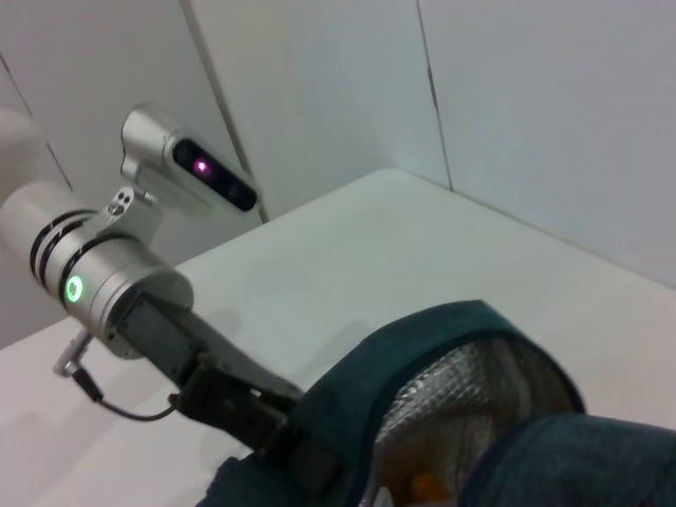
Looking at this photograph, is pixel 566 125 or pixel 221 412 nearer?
pixel 221 412

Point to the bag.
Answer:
[454,338]

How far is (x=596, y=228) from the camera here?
56.7 cm

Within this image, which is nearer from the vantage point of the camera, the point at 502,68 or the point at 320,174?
the point at 502,68

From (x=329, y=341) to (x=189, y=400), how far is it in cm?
29.4

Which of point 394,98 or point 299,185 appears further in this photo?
point 299,185

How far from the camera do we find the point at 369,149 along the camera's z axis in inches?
34.53

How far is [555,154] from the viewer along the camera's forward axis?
565 millimetres

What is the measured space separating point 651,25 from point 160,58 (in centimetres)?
111.9

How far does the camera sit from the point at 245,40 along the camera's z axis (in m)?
1.091

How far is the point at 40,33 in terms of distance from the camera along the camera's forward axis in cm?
125.1

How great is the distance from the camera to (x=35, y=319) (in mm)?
1549

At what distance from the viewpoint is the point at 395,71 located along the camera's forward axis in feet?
2.357

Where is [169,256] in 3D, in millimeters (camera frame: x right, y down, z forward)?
(-428, 0, 1562)

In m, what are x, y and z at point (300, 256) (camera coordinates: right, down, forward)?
(-0.052, 0.000, 0.748)

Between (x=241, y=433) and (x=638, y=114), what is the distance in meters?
0.363

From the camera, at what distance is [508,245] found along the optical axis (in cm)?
63.9

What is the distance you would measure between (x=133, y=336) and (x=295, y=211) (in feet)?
1.651
